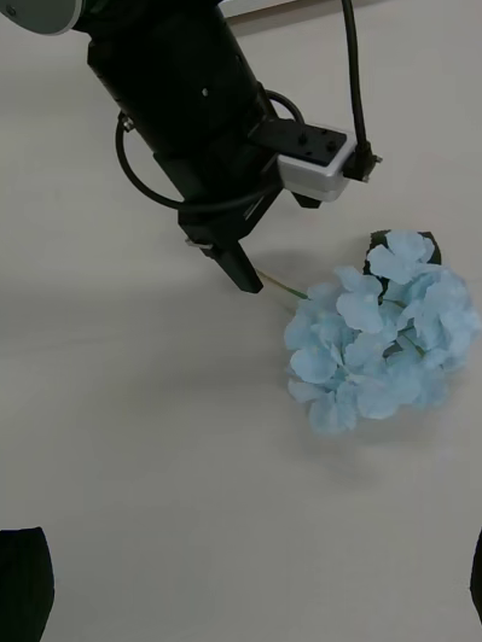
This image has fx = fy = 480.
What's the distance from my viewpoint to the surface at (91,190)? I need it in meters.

around 0.539 m

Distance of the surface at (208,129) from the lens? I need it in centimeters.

around 29.1 cm

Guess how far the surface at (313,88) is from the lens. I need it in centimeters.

around 55.3 cm

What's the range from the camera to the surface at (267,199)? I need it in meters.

around 0.329 m

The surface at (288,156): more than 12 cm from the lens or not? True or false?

true

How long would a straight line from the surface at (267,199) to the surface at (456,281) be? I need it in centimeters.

around 14.8 cm

